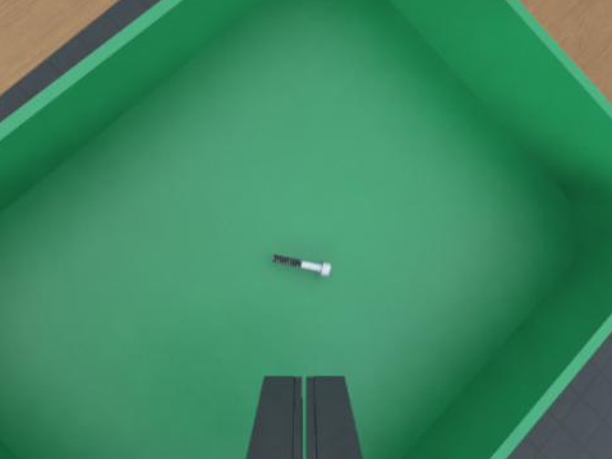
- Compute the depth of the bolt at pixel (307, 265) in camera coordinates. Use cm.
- 26.6 cm.
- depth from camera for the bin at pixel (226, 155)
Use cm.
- 27.2 cm.
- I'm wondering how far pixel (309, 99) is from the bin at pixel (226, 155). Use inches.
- 1.9 in.
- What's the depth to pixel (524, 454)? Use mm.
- 282 mm.
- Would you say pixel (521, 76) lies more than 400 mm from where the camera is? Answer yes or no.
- No.
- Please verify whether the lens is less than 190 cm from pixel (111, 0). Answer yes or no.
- Yes.
